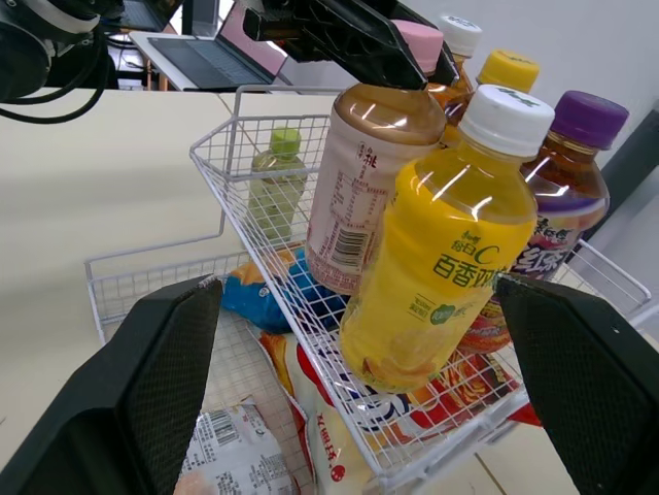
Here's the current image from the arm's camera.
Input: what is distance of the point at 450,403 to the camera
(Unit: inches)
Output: around 11.3 inches
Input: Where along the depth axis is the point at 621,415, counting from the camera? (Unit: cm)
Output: around 6.1 centimeters
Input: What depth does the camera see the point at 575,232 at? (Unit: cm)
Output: around 19.5 centimeters
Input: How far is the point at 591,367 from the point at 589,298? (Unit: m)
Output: around 0.016 meters
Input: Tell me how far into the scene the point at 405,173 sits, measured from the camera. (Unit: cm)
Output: around 17.1 centimeters
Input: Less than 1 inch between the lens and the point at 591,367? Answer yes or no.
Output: no
